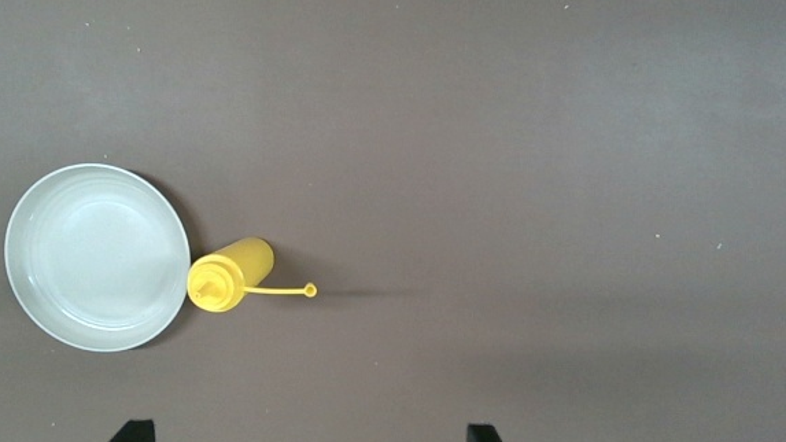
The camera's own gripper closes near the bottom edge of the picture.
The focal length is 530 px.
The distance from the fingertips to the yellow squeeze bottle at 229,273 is 0.29m.
